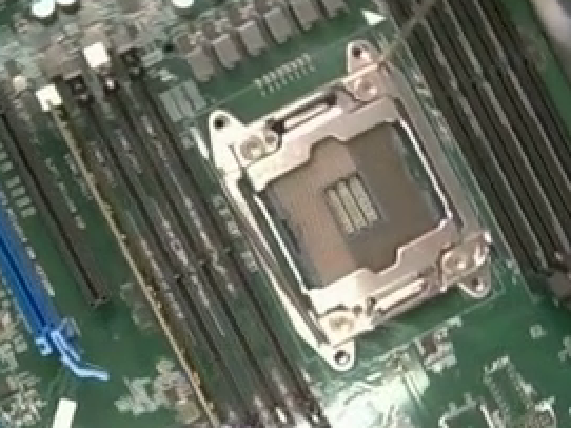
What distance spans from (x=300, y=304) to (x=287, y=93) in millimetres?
75

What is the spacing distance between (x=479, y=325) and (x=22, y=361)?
0.165 meters

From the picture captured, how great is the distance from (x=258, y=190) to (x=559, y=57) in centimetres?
12.1

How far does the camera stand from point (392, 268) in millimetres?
304

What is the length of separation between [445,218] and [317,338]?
63mm

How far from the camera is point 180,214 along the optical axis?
290mm

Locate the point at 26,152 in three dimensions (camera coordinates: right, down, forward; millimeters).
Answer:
(-89, -21, 275)

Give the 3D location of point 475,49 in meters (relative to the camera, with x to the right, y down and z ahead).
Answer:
(0.067, -0.059, 0.309)

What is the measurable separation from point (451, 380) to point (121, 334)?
0.121 metres

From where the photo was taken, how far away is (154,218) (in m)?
0.291

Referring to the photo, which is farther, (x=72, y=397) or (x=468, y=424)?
(x=468, y=424)

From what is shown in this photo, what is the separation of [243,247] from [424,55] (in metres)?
0.094

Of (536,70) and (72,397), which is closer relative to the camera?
(72,397)

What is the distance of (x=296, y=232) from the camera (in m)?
0.300

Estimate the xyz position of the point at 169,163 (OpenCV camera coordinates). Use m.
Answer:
(-0.042, -0.018, 0.293)

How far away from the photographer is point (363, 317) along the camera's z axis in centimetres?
30.4

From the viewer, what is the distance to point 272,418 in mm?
298

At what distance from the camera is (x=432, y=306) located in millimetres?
313

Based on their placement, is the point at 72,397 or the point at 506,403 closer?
the point at 72,397

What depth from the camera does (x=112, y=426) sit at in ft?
0.965

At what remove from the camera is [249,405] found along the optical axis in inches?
11.70
